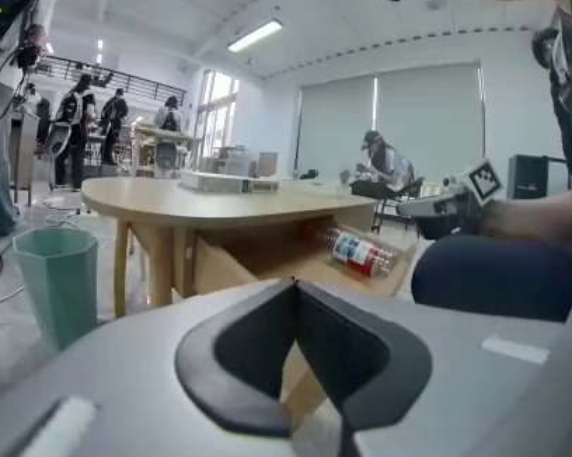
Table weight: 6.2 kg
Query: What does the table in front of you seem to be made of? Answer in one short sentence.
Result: The table seems to be made of wood.
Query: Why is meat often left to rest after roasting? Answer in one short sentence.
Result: Resting helps the meat keep its juices when it is cut.
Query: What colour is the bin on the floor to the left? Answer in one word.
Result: Green
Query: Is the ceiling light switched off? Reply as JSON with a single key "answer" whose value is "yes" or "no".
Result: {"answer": "no"}
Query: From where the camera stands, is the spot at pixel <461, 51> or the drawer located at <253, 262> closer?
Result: The drawer located at <253, 262>.
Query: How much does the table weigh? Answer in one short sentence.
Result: The table weighs 6.2 kg.
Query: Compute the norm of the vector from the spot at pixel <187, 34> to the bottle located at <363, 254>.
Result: 456.7 cm.
